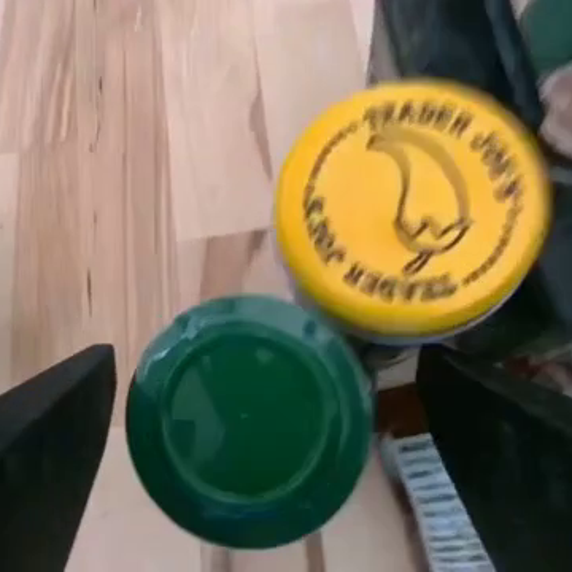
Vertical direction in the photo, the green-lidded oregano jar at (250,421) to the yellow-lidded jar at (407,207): up.
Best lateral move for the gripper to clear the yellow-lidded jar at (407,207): left.
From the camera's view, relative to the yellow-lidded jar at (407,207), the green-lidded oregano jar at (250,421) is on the left.
